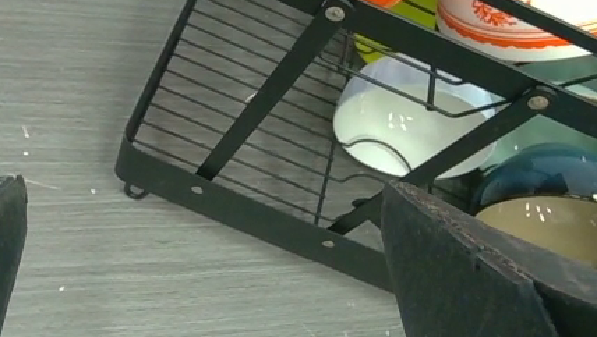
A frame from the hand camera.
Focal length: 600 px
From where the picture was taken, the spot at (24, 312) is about 370 millimetres away.
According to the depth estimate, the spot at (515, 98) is 273 millimetres from the camera.
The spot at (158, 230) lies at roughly 430 millimetres from the camera.
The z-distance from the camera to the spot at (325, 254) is 430 millimetres.
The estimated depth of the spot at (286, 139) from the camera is 482 millimetres.
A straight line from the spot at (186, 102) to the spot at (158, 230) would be 112 millimetres long.
